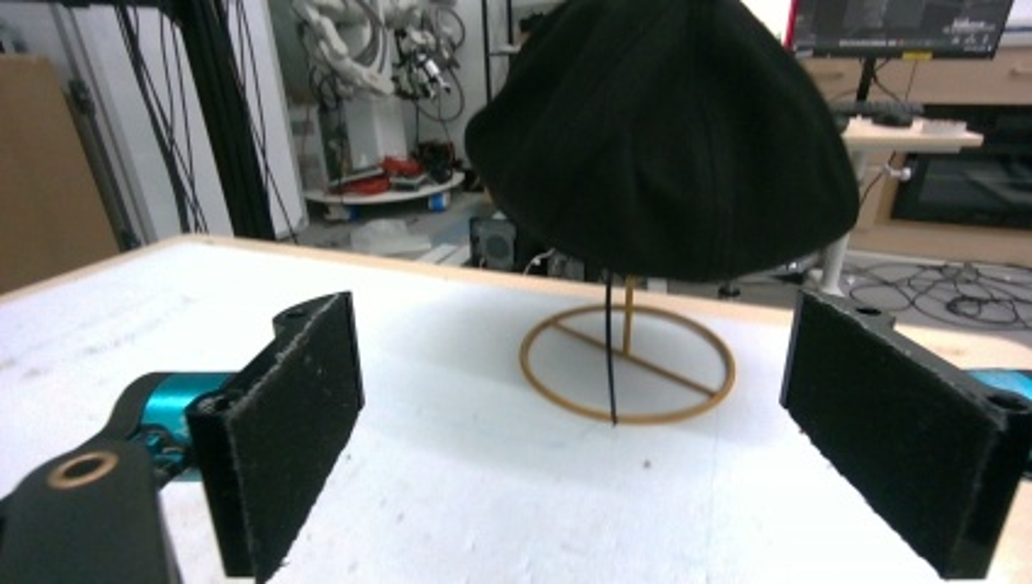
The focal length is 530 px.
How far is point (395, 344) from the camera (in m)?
0.410
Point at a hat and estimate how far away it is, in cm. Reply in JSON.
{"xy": [663, 135], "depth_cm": 24.5}
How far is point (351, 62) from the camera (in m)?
2.602
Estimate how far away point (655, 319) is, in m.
0.438
